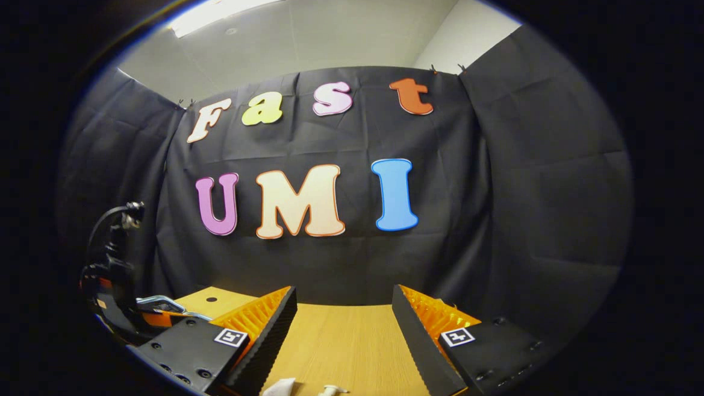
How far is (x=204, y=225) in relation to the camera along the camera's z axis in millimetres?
772

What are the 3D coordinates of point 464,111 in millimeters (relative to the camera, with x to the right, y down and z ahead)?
(643, -567, 859)

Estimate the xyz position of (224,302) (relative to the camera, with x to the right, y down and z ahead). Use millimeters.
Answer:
(-593, 540, 619)

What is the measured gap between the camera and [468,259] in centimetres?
73.0

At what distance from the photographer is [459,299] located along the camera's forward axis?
0.692m

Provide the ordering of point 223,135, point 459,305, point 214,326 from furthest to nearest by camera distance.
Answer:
1. point 223,135
2. point 459,305
3. point 214,326

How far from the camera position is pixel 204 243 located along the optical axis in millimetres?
760

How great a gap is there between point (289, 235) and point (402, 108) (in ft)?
2.949

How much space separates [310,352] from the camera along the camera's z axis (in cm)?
38.0

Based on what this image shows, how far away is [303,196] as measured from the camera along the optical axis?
0.799 meters

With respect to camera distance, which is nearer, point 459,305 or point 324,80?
point 459,305

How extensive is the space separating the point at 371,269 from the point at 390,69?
1.290 meters

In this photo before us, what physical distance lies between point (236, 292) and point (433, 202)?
3.512 ft

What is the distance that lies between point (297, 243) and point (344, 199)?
0.289 meters

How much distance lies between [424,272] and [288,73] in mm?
1507

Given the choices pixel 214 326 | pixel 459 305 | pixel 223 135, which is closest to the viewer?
pixel 214 326

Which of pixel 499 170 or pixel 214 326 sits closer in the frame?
pixel 214 326

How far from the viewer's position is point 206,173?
0.813 m

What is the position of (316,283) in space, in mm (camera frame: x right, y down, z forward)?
(-150, 412, 737)

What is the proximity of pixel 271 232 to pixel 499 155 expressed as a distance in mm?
1148

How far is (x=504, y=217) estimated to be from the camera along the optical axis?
680 millimetres

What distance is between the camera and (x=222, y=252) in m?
0.756
